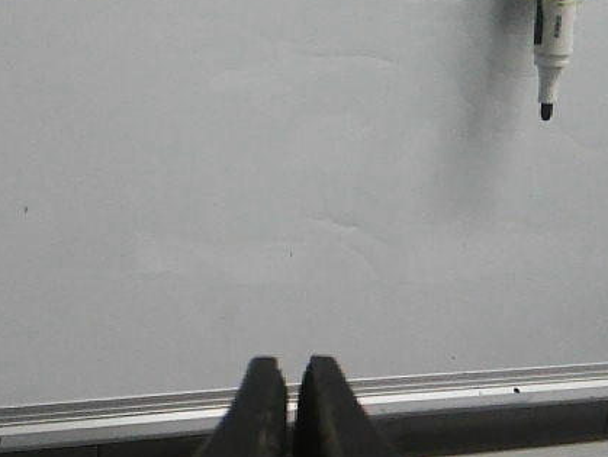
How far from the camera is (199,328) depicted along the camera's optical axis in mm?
302

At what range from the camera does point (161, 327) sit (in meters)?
0.297

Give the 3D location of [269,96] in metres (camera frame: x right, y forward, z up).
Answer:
(-0.013, 0.273, 0.051)

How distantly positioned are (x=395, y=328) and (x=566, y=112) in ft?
0.393

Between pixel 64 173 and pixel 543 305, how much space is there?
223 mm

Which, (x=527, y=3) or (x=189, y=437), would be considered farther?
(x=189, y=437)

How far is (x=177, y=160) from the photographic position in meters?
0.273

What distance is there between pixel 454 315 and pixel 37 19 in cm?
21.5

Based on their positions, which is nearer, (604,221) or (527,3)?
(527,3)

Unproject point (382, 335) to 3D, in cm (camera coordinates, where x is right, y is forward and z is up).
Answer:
(3.5, 32.6, -4.8)

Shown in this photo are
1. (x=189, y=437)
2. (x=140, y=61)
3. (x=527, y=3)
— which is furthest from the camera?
(x=189, y=437)

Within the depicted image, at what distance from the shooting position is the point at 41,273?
276 millimetres

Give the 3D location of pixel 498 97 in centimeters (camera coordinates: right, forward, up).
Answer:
(8.1, 29.7, 5.4)

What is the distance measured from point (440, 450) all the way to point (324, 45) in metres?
0.216

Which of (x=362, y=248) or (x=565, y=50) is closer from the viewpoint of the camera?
(x=565, y=50)

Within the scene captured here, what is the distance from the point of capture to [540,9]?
27.2cm

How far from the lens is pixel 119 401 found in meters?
0.305

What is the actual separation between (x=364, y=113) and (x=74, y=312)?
0.140m

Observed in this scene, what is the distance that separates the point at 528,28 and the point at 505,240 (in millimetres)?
93

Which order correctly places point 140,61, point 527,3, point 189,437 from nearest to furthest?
point 140,61 < point 527,3 < point 189,437

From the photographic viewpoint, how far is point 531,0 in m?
0.285

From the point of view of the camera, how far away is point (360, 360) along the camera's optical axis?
0.328 m

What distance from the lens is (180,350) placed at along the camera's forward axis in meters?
0.304
